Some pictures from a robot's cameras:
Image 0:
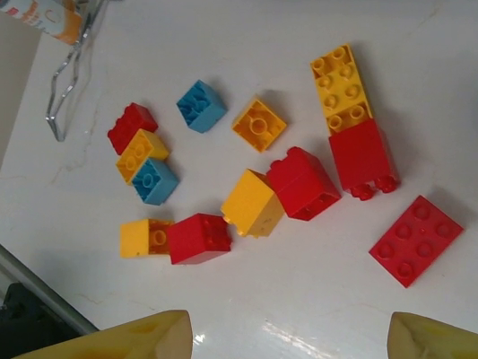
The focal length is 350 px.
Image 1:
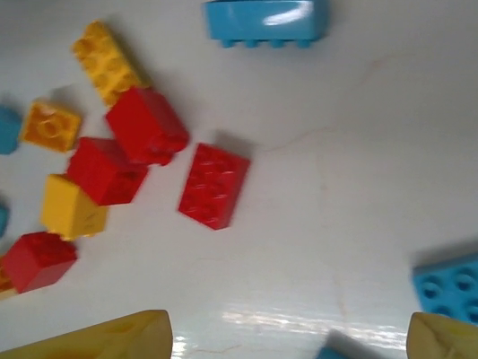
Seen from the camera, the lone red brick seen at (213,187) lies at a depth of 21.8cm.
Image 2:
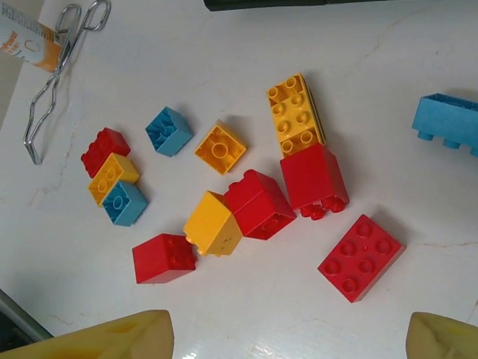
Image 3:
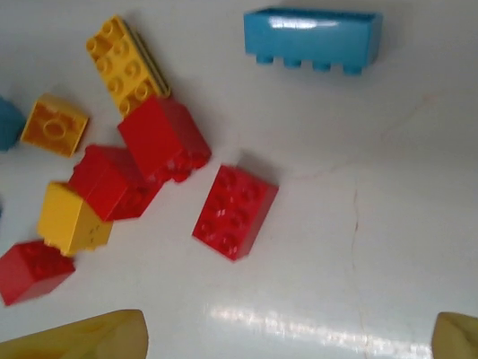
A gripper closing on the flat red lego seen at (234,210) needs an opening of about 3.5cm.
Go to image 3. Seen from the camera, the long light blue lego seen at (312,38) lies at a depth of 16.5cm.
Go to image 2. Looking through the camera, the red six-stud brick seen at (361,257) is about 22.2cm away.
